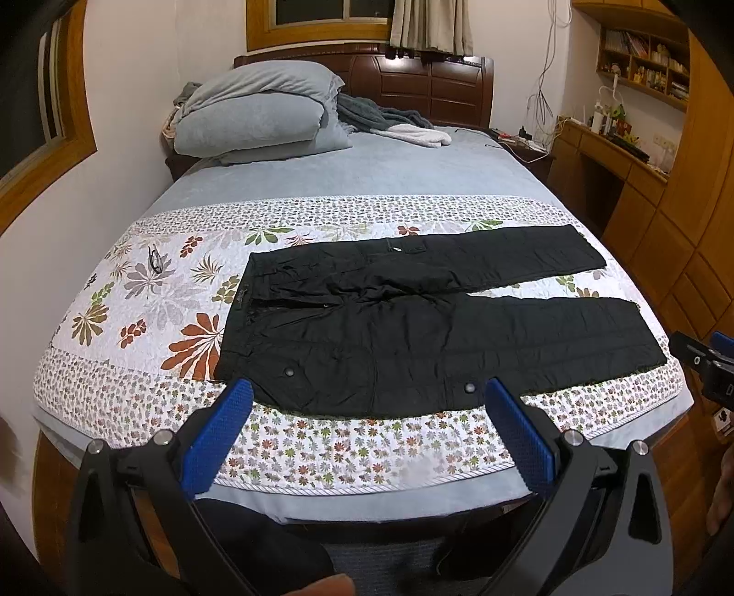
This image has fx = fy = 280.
- straight-line distance the spot at pixel x=249, y=197 to the crumpled blanket at x=390, y=122 (cm): 91.3
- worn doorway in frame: false
- floral quilt pixel: x=152, y=298
